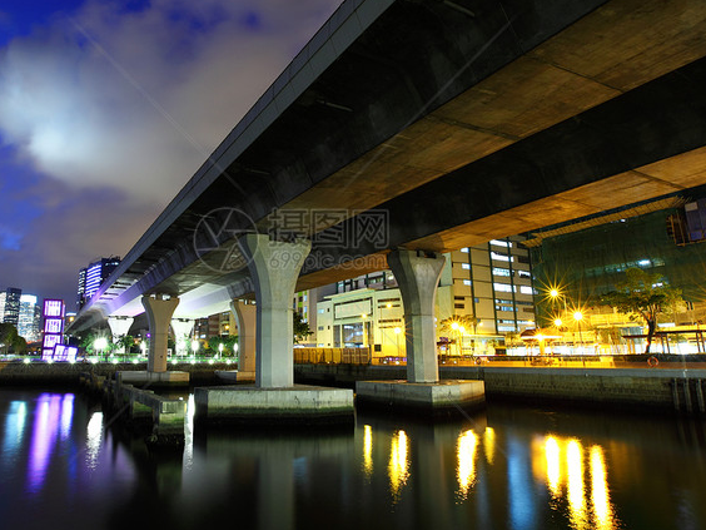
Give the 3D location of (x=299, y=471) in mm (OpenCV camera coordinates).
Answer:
(-1952, 7197, 18583)

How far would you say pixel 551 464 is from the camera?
2029cm

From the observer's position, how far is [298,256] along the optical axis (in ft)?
102

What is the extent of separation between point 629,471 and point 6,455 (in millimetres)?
24119

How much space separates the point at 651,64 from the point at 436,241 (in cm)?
2143

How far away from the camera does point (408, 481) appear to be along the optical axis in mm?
17401

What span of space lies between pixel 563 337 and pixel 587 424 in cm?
4523

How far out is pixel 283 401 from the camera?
89.4 feet

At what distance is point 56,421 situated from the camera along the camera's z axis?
108ft

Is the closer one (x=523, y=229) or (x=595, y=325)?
(x=523, y=229)

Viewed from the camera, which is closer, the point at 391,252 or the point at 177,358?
the point at 391,252

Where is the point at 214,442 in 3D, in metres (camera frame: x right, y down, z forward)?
(-6.43, 8.12, 23.82)

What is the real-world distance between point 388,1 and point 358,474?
14.5 meters

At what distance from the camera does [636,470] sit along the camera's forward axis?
755 inches

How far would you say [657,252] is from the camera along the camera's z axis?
7983cm

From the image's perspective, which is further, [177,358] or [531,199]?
[177,358]

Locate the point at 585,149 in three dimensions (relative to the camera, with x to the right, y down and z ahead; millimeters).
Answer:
(8740, -4455, 21072)

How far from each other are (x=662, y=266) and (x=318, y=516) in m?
78.8

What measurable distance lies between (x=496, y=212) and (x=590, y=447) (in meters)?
10.9

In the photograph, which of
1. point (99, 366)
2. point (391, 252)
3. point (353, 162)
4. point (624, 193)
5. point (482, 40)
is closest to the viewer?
point (482, 40)

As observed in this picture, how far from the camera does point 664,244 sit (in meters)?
79.1

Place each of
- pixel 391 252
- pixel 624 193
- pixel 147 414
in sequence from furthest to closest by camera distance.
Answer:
pixel 391 252 > pixel 147 414 > pixel 624 193

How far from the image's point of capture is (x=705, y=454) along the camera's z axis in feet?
73.0
